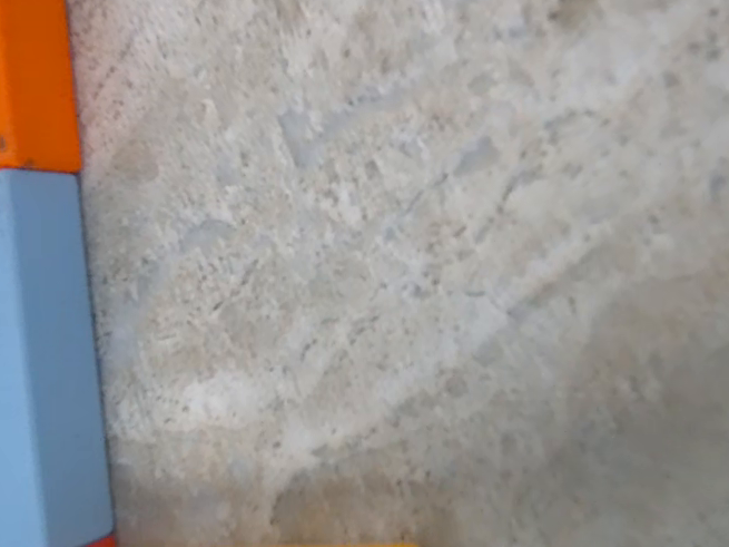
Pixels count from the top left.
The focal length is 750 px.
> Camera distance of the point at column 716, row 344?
Depth: 83 mm.
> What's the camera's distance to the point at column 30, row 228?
Estimated at 123 mm.
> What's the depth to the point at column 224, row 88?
It's roughly 117 mm from the lens.
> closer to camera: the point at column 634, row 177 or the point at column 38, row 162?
The point at column 634, row 177.
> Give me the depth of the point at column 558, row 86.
Roughly 91 mm.
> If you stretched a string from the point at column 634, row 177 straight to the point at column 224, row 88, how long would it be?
I get 63 mm.
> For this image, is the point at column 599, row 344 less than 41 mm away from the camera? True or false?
false
